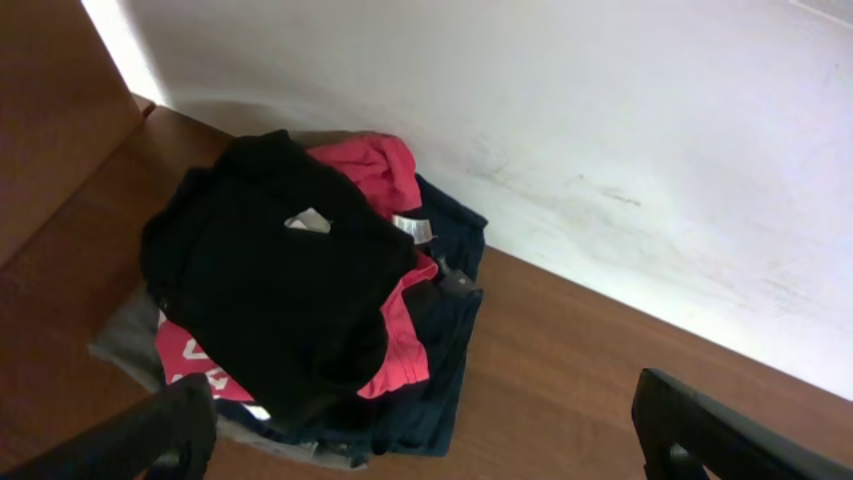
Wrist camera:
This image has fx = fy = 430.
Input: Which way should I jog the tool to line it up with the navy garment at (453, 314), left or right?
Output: right
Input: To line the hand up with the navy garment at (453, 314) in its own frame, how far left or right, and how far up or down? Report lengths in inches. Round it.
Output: right: 1 in and down: 7 in
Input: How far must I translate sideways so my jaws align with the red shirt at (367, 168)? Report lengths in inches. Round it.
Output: left: 2 in
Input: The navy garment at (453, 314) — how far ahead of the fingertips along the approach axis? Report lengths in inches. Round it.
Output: 11 in
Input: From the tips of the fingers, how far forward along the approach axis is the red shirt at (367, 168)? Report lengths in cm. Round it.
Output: 34 cm
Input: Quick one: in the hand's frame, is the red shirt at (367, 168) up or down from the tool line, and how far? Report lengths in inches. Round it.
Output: down: 2 in
